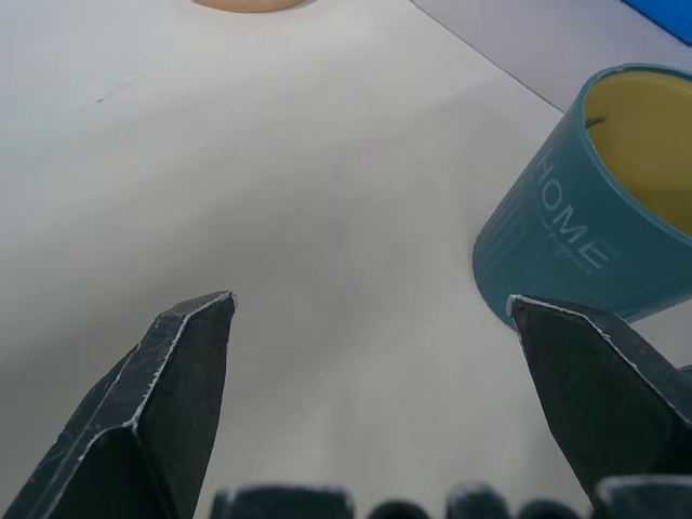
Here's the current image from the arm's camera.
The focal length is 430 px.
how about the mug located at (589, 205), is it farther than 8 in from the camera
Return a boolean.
False
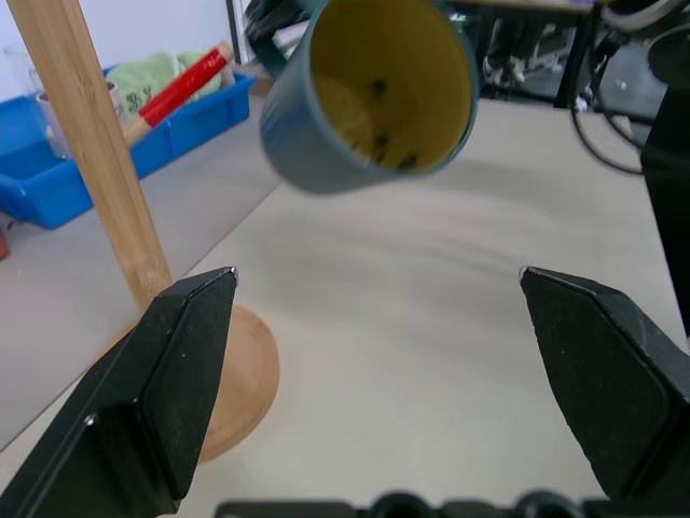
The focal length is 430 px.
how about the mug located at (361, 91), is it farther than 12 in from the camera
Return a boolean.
False
